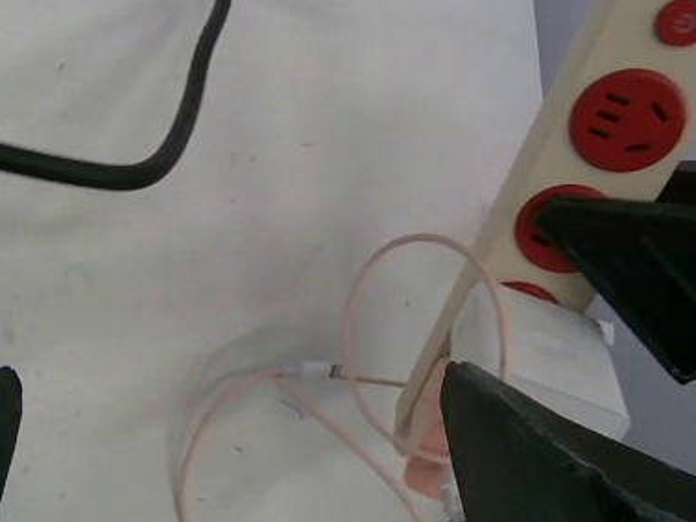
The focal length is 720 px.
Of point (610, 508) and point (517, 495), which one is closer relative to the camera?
point (610, 508)

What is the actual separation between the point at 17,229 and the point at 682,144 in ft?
0.773

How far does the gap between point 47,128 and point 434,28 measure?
1.138 ft

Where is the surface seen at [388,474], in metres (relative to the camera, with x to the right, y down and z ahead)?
(0.025, 0.135, 0.459)

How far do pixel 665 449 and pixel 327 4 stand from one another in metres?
0.600

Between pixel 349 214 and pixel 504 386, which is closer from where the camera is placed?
pixel 504 386

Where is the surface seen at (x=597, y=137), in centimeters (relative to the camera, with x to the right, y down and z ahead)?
(8.5, -4.3, 25.8)

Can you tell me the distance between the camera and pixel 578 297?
28.5cm

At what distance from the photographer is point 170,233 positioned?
1.032 ft

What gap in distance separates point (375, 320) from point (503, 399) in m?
0.334

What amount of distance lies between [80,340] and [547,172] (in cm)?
18.7

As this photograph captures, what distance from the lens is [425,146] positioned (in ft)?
1.698

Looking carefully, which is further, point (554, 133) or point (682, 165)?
point (682, 165)

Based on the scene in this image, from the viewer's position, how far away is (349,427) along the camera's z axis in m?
0.426

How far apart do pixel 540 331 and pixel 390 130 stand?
0.242 metres

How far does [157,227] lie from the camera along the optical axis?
30.8 centimetres

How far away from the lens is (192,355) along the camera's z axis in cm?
32.3

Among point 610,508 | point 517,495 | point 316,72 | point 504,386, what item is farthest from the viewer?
point 316,72

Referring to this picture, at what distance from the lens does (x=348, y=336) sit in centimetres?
41.9

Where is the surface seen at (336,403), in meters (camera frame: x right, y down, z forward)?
(-0.007, 0.082, 0.416)

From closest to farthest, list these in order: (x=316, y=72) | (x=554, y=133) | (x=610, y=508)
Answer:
(x=610, y=508)
(x=554, y=133)
(x=316, y=72)

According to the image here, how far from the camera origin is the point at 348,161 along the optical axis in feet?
1.424

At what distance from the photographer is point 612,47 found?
244 millimetres
